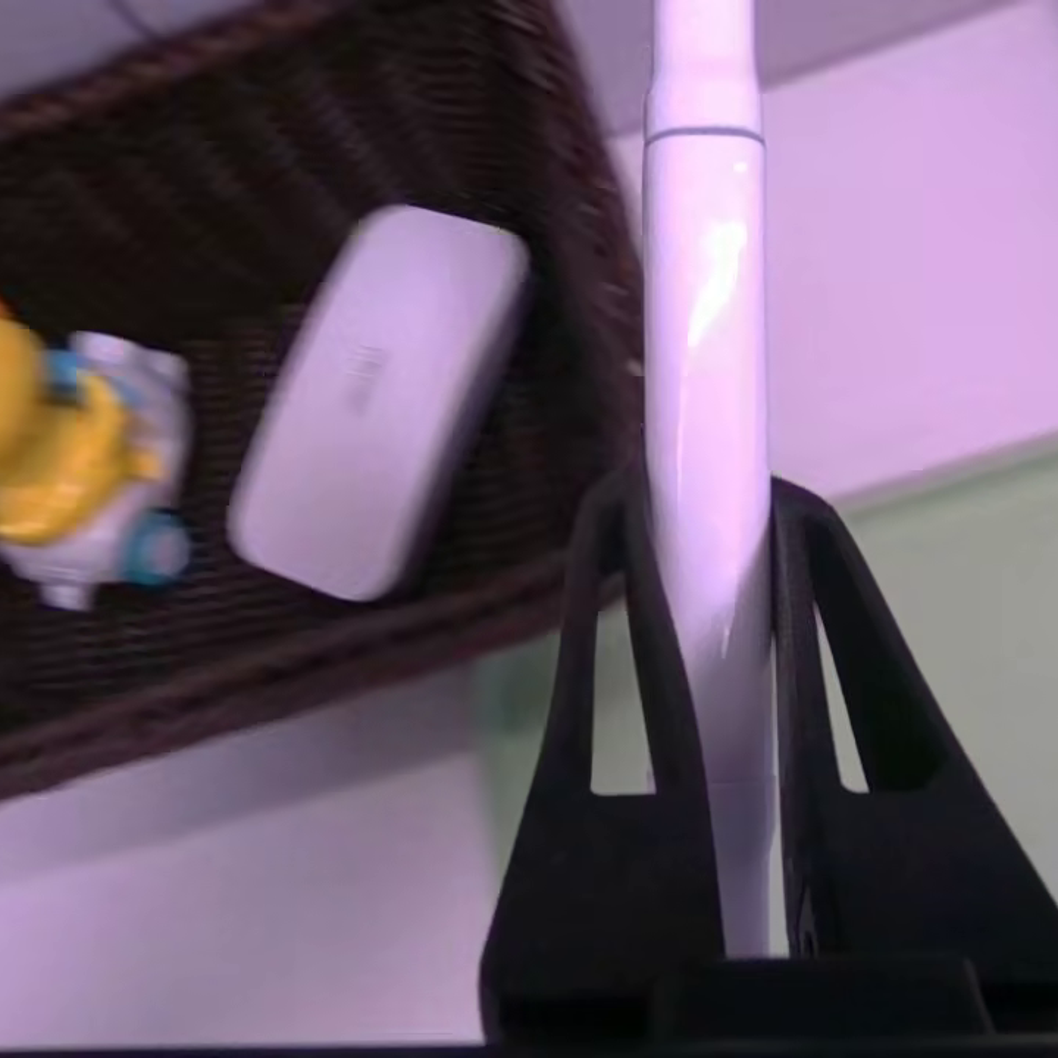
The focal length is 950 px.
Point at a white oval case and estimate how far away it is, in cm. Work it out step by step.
Location: (376, 397)
Endpoints: (296, 583), (463, 218)
Span in pixels = sqrt((463 - 296)**2 + (583 - 218)**2) = 401 px
Physical span ~ 12.9 cm
Depth = focal length * physical span / span in pixels = 950 * 12.9 / 401 = 30.6 cm
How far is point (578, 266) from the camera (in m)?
0.236
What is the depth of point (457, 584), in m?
0.320
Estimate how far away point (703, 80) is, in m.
0.116
